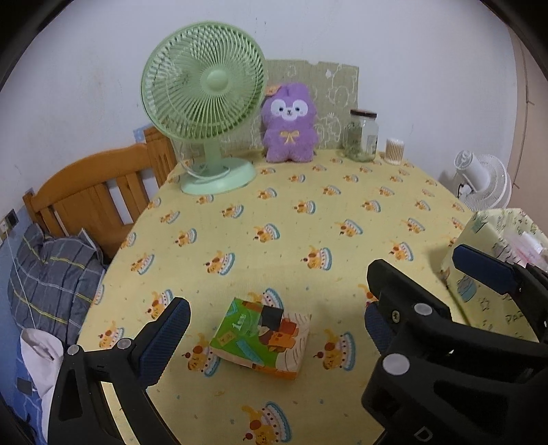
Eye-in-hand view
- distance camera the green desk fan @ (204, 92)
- ~23.6 centimetres
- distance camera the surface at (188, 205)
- ~36.0 centimetres
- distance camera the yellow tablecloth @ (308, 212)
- ~32.2 centimetres
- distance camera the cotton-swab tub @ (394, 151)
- ~48.4 centimetres
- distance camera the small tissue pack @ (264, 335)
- ~15.0 centimetres
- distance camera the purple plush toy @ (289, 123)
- ~44.3 centimetres
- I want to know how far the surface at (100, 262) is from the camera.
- ~60.6 centimetres
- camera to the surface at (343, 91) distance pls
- ~47.4 centimetres
